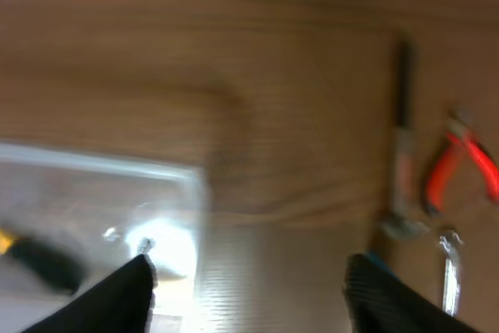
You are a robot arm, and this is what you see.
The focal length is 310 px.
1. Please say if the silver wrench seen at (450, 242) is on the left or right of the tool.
Confirmed: right.
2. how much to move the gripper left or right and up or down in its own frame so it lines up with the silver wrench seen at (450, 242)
Go 20.8 cm right and 12.9 cm down.
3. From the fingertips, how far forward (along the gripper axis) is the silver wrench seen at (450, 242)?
Close to 18.2 cm.
